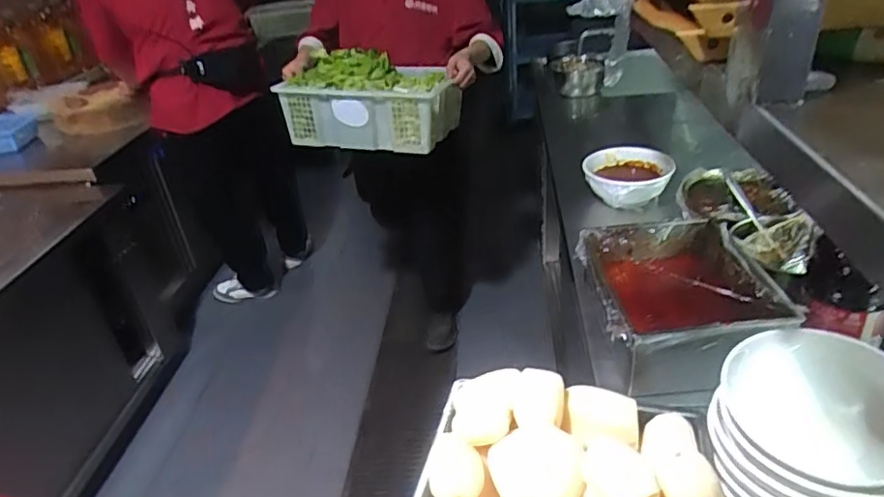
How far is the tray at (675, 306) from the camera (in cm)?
95.4
